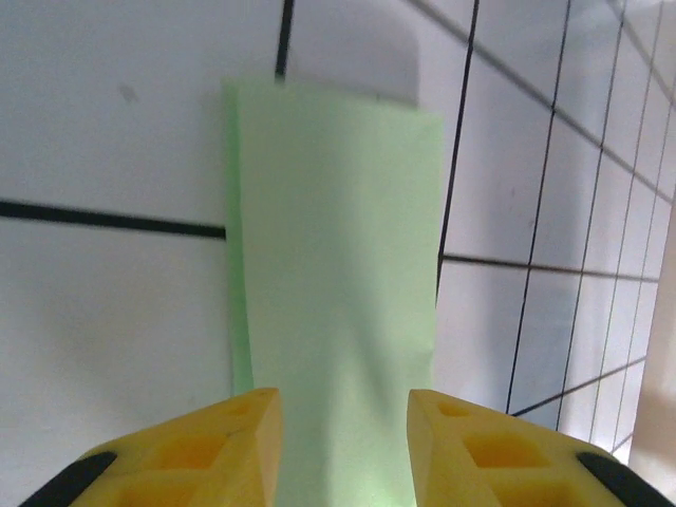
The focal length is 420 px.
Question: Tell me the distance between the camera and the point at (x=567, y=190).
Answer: 29.1 cm.

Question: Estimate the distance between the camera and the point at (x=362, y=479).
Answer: 17.9 cm.

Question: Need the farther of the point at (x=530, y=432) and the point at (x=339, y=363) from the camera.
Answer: The point at (x=339, y=363).

